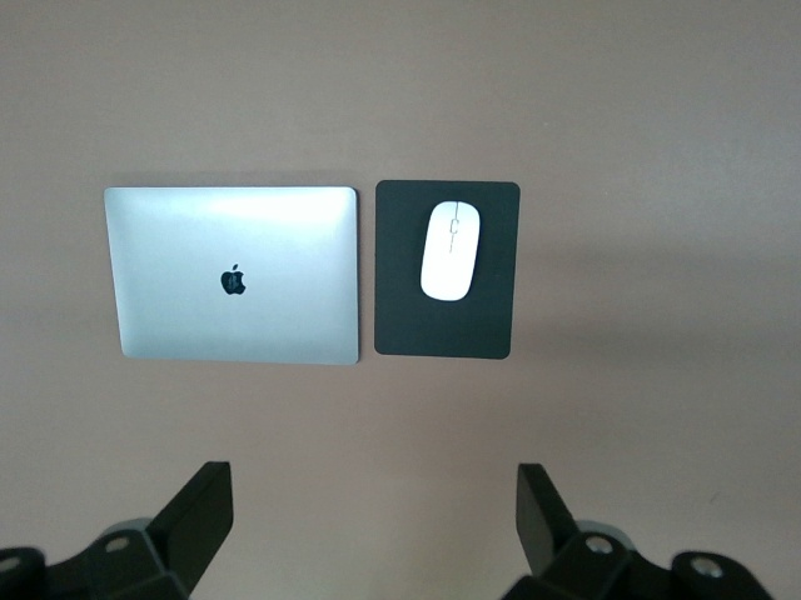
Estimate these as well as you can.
**Question:** In the camera's image, would moving the silver laptop straight to the left head it toward the mouse?
**Answer:** no

**Question:** After a quarter turn clockwise, is the silver laptop below or above the mouse?
**Answer:** above

